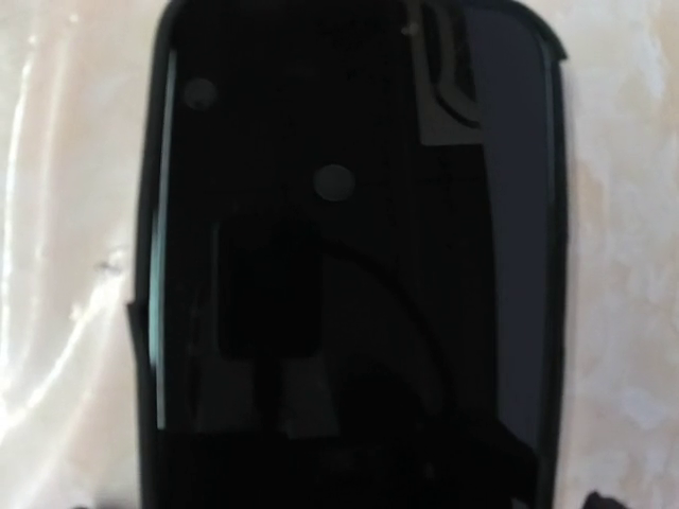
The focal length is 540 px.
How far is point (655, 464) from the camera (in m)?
0.109
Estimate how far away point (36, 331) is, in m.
0.094
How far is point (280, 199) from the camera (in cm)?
9.8
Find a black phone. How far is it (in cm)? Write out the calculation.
Position in the image: (347, 306)
Opposite edges: (137, 254), (566, 254)
Apparent size = 566 − 137 = 429 px
True size ≈ 8.3 cm
Depth = focal length × true size / apparent size = 540 × 8.3 / 429 = 10.4 cm
